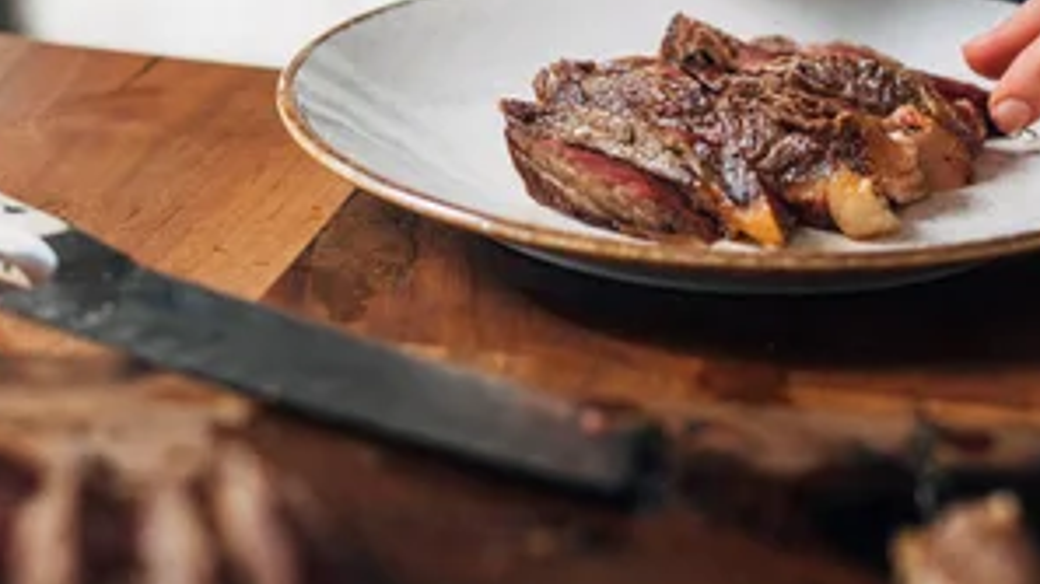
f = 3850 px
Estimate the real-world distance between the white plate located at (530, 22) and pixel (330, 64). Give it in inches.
3.7 in
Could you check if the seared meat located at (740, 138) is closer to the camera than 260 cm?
yes
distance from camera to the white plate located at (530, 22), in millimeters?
1260 mm
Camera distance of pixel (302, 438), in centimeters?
97.1 cm
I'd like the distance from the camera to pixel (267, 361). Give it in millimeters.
995 mm
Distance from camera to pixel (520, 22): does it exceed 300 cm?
no
